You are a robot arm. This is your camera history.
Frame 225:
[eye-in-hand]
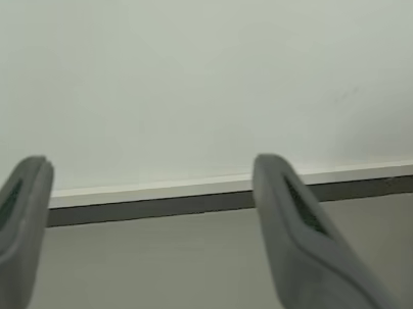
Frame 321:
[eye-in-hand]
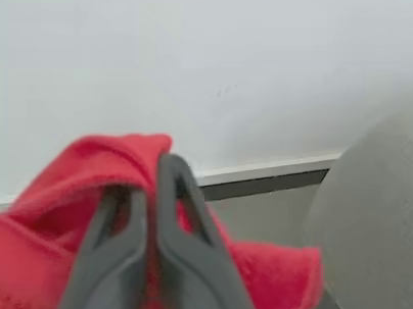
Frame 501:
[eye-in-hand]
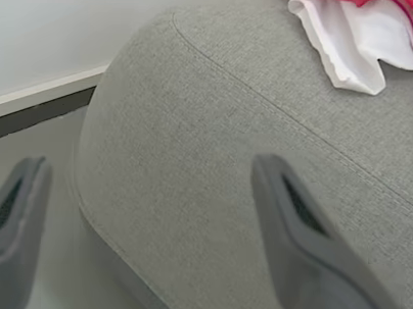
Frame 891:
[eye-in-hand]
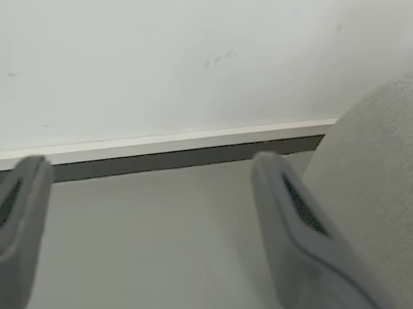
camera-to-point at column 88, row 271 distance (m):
0.64
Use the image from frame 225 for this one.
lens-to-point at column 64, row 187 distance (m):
0.74
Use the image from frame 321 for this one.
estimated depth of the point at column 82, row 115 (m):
0.68
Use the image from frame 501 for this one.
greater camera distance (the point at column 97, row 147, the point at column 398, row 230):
point at column 97, row 147
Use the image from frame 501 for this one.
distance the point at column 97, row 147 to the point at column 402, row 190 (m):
0.25
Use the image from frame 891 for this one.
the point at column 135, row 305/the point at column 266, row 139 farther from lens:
point at column 266, row 139
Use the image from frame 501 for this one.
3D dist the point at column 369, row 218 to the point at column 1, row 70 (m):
0.47
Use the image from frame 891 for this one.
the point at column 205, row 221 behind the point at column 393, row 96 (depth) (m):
0.21
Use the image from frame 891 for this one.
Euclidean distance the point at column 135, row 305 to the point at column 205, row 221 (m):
0.18
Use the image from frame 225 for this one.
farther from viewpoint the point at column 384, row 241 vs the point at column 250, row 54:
point at column 384, row 241
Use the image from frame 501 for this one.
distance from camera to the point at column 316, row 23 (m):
0.40
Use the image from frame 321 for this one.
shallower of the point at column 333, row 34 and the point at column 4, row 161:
point at column 4, row 161
